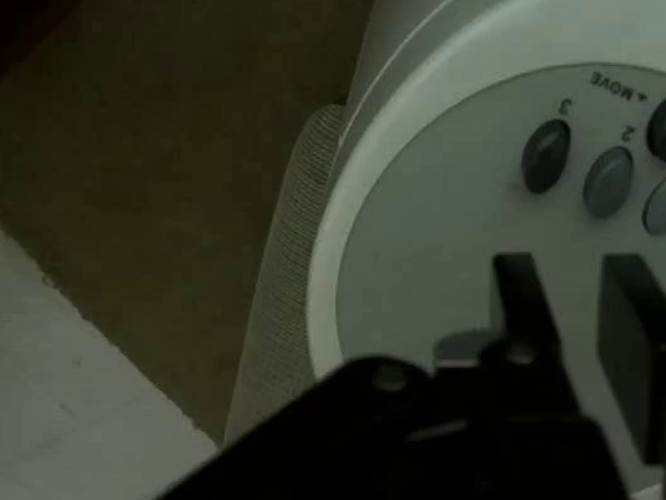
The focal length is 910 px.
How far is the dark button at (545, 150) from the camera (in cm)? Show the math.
True size ≈ 1.8 cm
Opposite edges: (537, 192), (552, 120)
Apparent size = √((552 - 537)² + (192 - 120)²) = 74 px
Distance from the camera = focal length · true size / apparent size = 910 · 1.8 / 74 = 22.1 cm
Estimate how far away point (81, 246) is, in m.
1.136
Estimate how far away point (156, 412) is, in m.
1.269
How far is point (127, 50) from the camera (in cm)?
101.0
